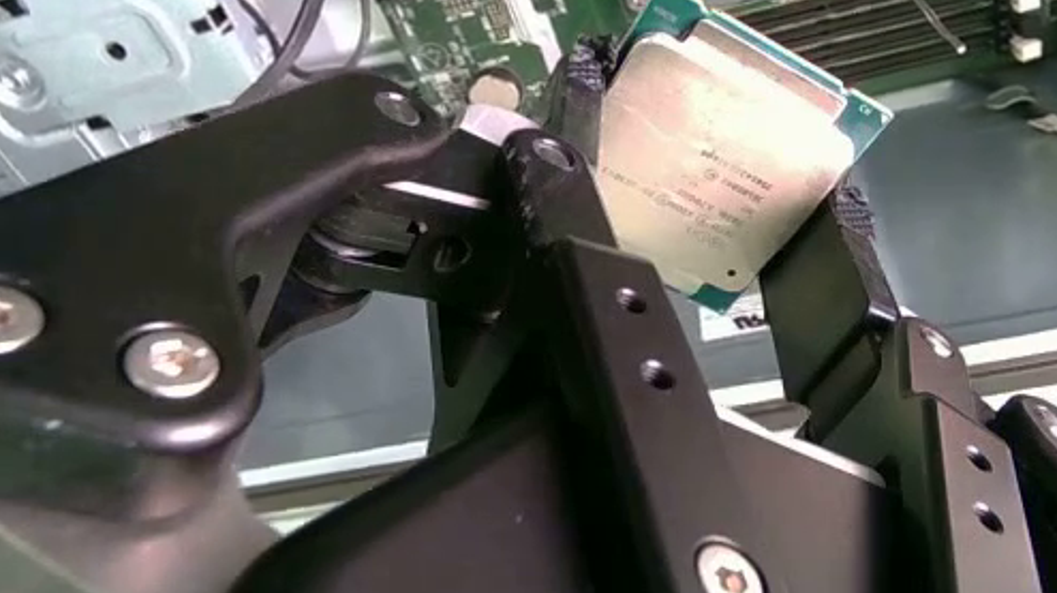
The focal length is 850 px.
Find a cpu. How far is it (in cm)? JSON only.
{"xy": [713, 163], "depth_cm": 14.7}
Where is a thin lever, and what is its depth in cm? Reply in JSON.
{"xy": [933, 18], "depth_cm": 31.6}
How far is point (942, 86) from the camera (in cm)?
33.5
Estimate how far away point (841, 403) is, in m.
0.121
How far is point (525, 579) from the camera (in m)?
0.063
